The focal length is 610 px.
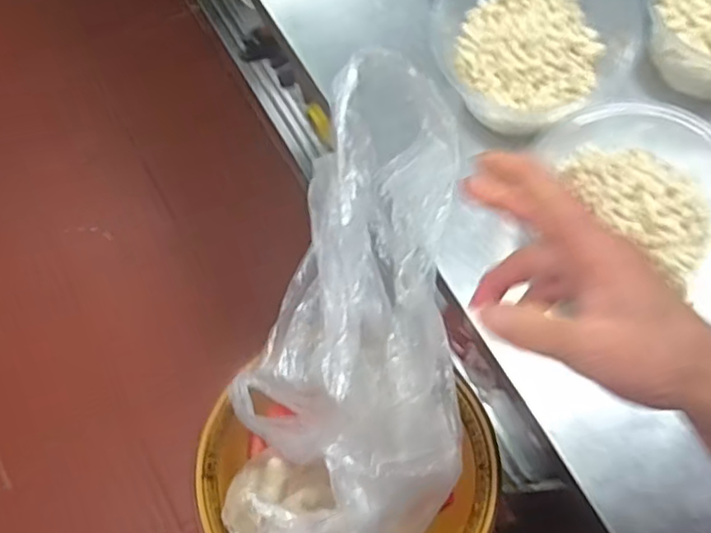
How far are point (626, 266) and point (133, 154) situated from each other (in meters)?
1.481

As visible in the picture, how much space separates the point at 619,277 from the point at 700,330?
0.140ft

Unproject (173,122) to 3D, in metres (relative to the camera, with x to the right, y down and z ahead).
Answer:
(-0.460, -0.351, 1.601)

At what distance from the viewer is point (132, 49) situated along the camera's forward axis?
165.2 cm

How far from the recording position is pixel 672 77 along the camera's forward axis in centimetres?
56.9

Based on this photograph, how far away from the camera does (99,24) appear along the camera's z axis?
1667mm

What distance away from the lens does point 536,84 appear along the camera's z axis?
554mm

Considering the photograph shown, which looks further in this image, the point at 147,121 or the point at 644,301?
the point at 147,121

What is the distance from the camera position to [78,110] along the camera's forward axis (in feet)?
5.143

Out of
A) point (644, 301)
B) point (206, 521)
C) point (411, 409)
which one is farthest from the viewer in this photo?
point (206, 521)

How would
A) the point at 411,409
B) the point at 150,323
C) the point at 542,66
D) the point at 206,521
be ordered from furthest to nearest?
1. the point at 150,323
2. the point at 542,66
3. the point at 206,521
4. the point at 411,409

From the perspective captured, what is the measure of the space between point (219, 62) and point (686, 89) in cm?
131.4

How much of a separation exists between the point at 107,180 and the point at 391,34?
108.0 centimetres

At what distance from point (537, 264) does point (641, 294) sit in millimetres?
62

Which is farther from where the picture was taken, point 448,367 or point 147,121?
point 147,121

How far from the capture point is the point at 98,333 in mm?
1423

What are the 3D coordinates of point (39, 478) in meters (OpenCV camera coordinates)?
(-0.680, 0.459, 1.269)

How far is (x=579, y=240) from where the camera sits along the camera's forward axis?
26.3 centimetres

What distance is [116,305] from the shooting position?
145.3 centimetres

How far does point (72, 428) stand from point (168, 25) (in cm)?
105.1

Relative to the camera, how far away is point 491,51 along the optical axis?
1.869 feet

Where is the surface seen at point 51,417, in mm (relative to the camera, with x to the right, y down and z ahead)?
(-670, 338, 1318)

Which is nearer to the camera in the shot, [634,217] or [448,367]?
[448,367]
